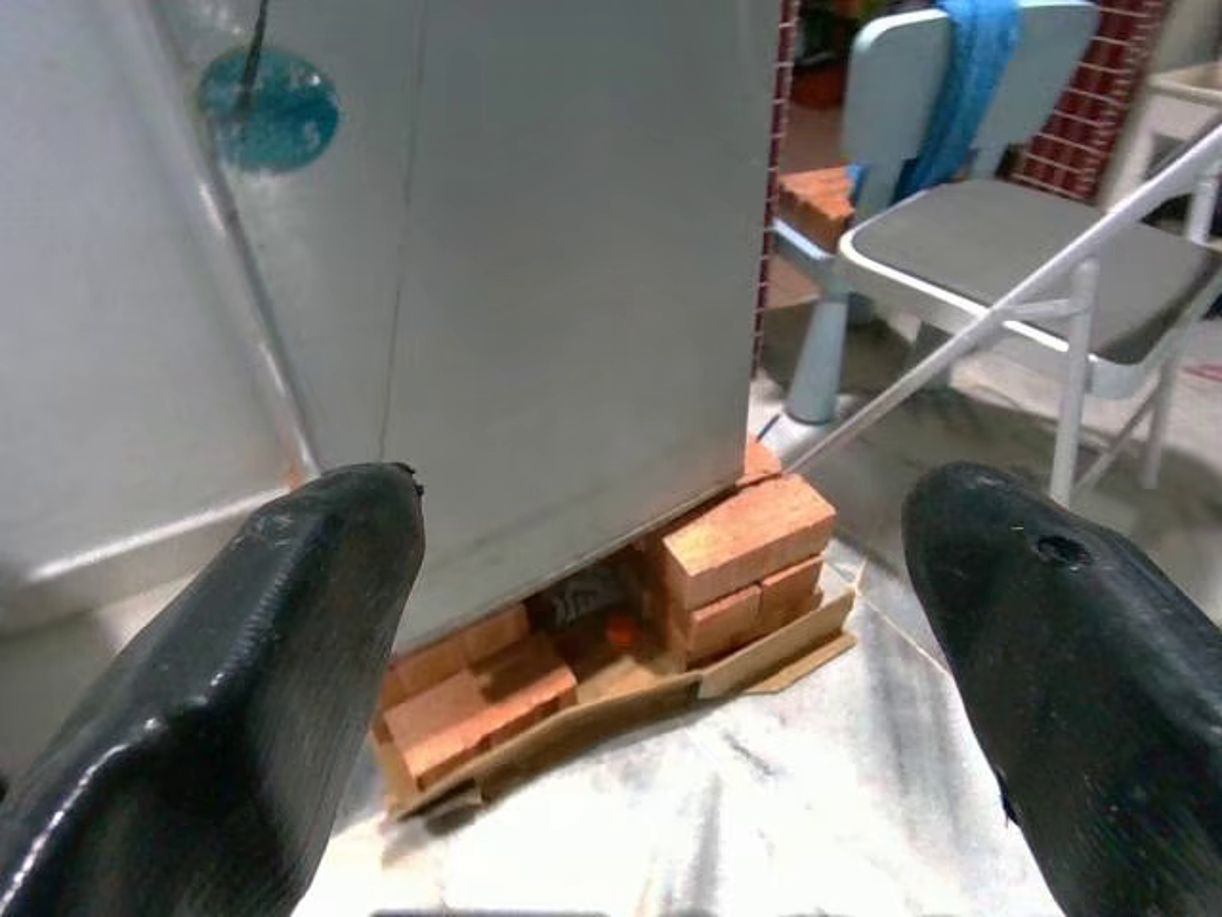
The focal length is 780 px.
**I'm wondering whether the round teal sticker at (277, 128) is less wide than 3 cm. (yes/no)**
no

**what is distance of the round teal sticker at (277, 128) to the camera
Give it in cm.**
around 44.2 cm

